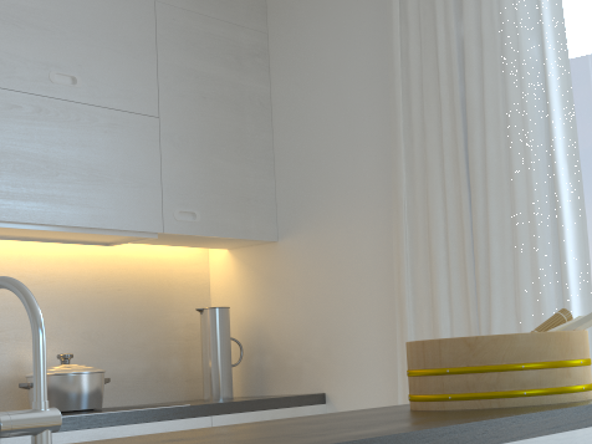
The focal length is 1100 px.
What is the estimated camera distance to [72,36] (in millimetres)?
3743

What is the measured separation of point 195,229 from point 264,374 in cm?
71

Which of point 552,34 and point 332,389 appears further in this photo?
point 332,389

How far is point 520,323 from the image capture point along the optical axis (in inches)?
139

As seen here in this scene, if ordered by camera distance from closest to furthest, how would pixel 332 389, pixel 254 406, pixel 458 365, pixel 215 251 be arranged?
1. pixel 458 365
2. pixel 254 406
3. pixel 332 389
4. pixel 215 251

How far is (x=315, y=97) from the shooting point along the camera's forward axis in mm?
4304

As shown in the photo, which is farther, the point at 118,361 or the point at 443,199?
the point at 118,361

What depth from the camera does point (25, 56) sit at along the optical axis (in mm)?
3591

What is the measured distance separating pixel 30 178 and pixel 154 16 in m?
0.84

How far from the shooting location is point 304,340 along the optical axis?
426cm

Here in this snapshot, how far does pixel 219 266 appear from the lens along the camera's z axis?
15.1 feet

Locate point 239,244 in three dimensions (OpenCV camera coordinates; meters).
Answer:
(-0.22, 0.09, 4.40)

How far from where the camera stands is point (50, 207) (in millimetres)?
3589

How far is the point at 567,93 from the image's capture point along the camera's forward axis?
356 centimetres

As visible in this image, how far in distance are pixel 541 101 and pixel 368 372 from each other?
1.19 m

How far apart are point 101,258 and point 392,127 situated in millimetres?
1201

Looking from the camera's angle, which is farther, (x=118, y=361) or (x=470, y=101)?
(x=118, y=361)

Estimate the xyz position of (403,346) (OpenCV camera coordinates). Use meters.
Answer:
(0.38, 0.44, 3.85)

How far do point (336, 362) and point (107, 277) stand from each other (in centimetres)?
92

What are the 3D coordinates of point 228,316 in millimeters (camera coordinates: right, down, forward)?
(-260, 368, 4325)

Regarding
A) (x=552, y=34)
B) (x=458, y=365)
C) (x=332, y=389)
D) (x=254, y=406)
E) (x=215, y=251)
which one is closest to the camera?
(x=458, y=365)

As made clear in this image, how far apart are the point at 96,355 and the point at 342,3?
5.31 feet

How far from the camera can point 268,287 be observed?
440cm
